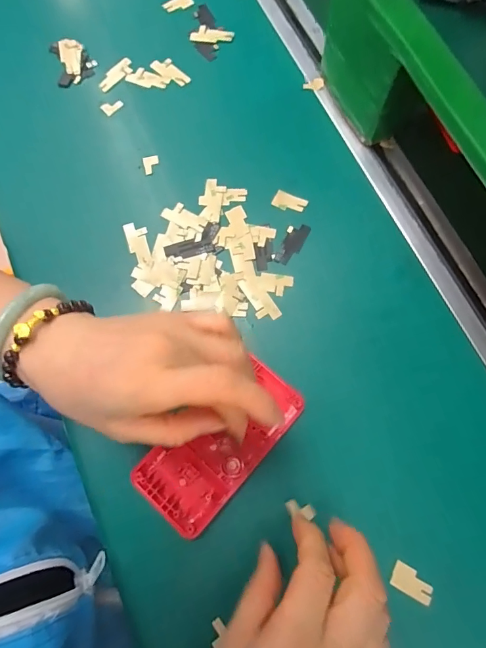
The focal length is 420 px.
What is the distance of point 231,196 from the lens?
353mm

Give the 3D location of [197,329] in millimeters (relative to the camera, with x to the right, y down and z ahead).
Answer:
(-25, 2, 235)

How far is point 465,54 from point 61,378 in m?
0.347

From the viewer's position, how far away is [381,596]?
20.4 cm

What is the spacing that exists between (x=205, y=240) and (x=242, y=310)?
66 millimetres

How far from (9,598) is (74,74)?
411 millimetres

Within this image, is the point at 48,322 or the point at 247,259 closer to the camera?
the point at 48,322

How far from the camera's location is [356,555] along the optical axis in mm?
219

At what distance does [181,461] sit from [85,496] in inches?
3.53

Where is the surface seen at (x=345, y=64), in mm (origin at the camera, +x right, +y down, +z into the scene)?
(86, -219, 343)

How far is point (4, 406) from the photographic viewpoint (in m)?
0.286

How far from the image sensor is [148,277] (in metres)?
0.339

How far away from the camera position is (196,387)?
0.197 meters

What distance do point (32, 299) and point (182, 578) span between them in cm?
23.0

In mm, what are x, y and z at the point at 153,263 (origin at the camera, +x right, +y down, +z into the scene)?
(-73, -51, 340)

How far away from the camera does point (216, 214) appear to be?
1.151 feet

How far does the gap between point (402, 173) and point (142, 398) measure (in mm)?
292

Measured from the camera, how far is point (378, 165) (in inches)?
14.06

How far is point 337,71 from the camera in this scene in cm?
35.4
